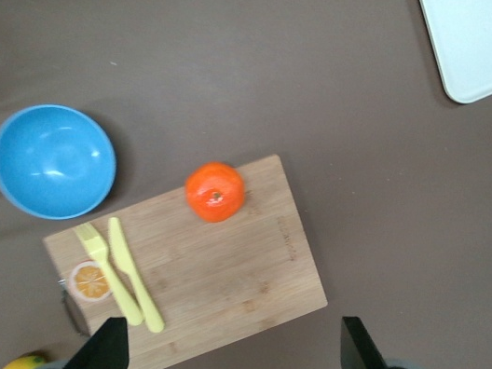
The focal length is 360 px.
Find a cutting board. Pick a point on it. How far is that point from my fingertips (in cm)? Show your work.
Where the fingertips would meet: at (235, 325), depth ≈ 16.4 cm
Cutting board: at (227, 280), depth ≈ 50.7 cm
Forward = object depth - fingertip depth = 50.7 - 16.4 = 34.3 cm
Right of the fingertips ≈ -3.3 cm
Down from the fingertips ≈ 6.6 cm
Straight-line distance = √(forward² + right² + down²) = √(34.3² + (-3.3)² + 6.6²) = 35.1 cm
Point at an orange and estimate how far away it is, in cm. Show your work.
Position in the image: (214, 188)
Opposite edges: (198, 169), (232, 214)
Span in pixels = √((232 - 198)² + (214 - 169)²) = 56 px
Physical span ≈ 6.8 cm
Depth = focal length · physical span / span in pixels = 360 · 6.8 / 56 = 43.7 cm
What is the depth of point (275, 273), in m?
0.514
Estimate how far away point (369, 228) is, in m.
0.535
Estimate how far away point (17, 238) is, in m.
0.477
